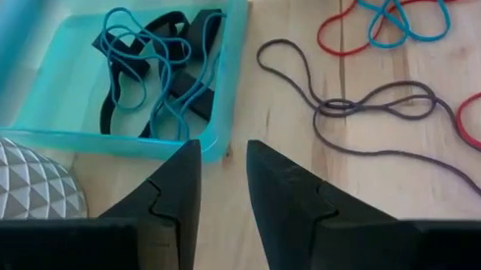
> How deep is the bin at <26, 46> relative to the fingertips, in the gripper's pointing direction? Report lengths in cm.
26.7 cm or so.
> how much left or right till im lined up with the bin at <26, 46>
Report lengths in cm.
That's 20.7 cm left.
